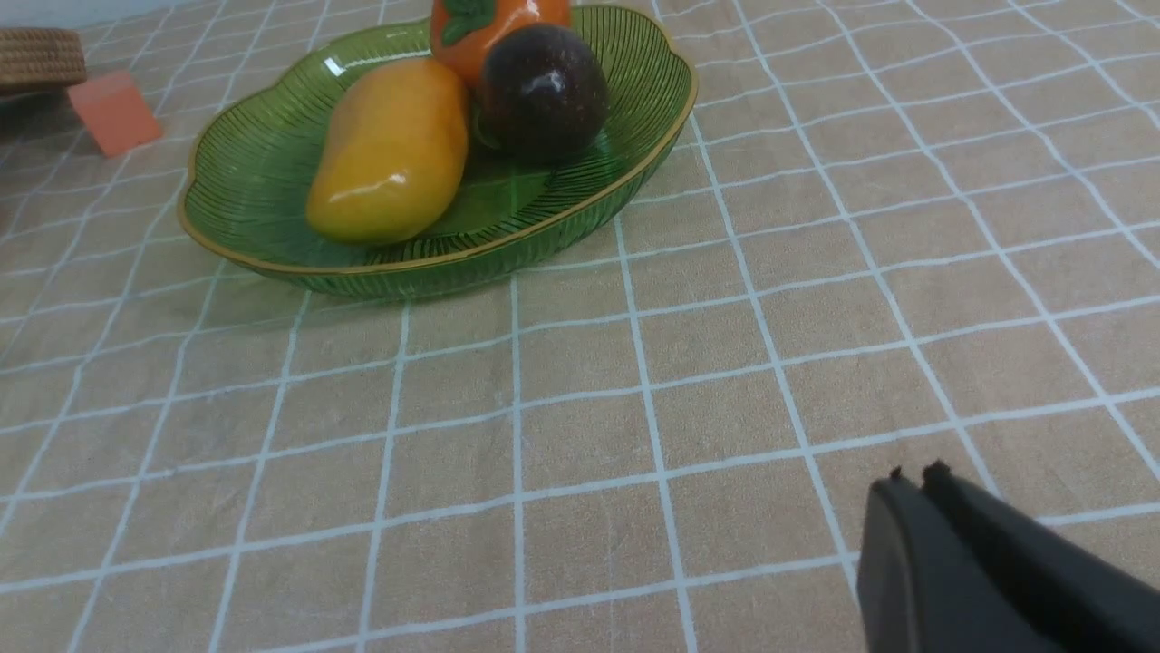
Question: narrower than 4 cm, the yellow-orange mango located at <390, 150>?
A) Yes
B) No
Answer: B

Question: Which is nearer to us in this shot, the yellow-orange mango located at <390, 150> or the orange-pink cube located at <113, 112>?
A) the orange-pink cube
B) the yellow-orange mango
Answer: B

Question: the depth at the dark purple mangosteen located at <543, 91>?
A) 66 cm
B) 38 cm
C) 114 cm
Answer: B

